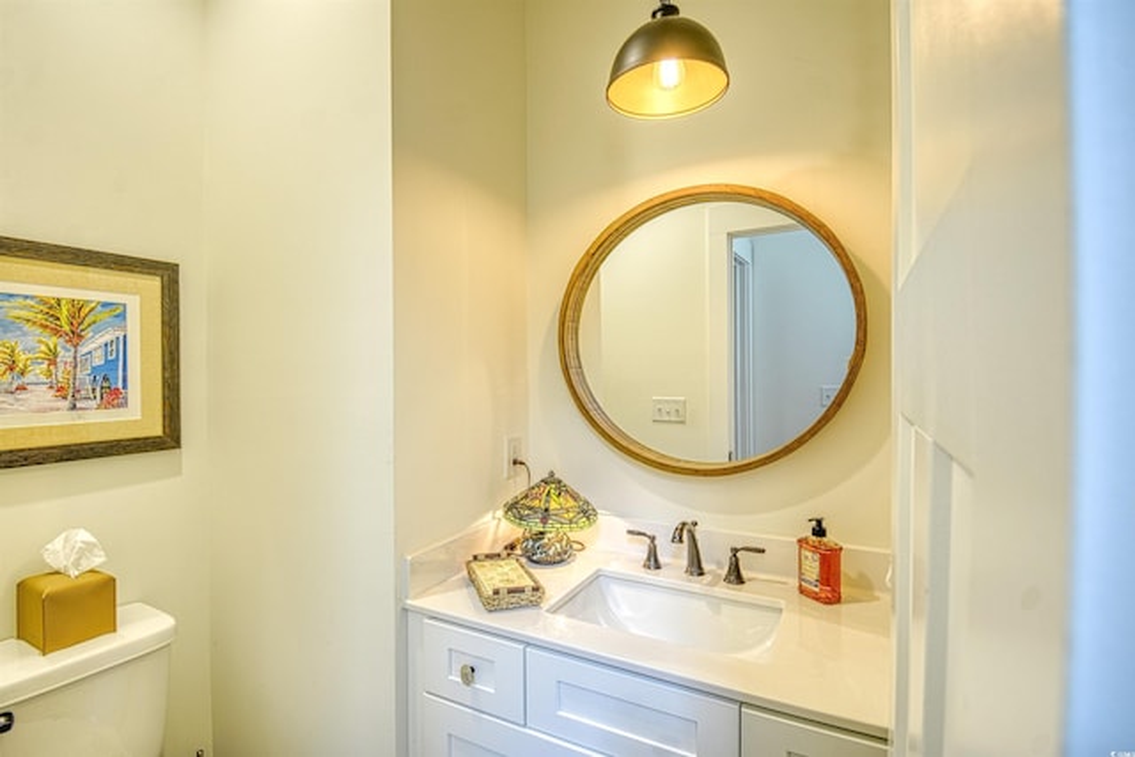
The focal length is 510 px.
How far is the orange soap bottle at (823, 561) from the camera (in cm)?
114.2
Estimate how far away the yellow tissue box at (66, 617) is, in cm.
107.3
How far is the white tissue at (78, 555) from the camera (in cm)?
110.8
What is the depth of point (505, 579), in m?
1.146
